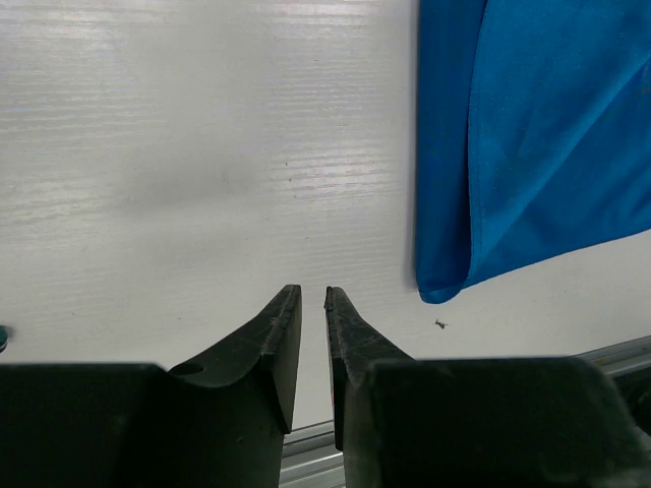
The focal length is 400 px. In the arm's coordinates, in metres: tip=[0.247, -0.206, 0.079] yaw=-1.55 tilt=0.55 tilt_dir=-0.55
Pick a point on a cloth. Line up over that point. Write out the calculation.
Cloth: at (534, 146)
Spot straight below the gripper: (274, 226)
Gap right in the picture ≈ 0.157 m
Gap up in the picture ≈ 0.033 m
Picture right, in the arm's axes = (cos(yaw), sin(yaw)) = (cos(-1.55), sin(-1.55)) = (0.021, -1.000)
Picture up, in the arm's axes = (-sin(yaw), cos(yaw)) = (1.000, 0.021)
Move = gap right · picture right + gap up · picture up = 0.157 · (0.021, -1.000) + 0.033 · (1.000, 0.021) = (0.036, -0.156) m
Target = tip + move = (0.247, -0.206) + (0.036, -0.156) = (0.283, -0.362) m
Distance to move = √(0.036² + (-0.156)²) = 0.160 m
Lined up before moving (within 0.02 m)? 0.160 ≥ 0.02, so no
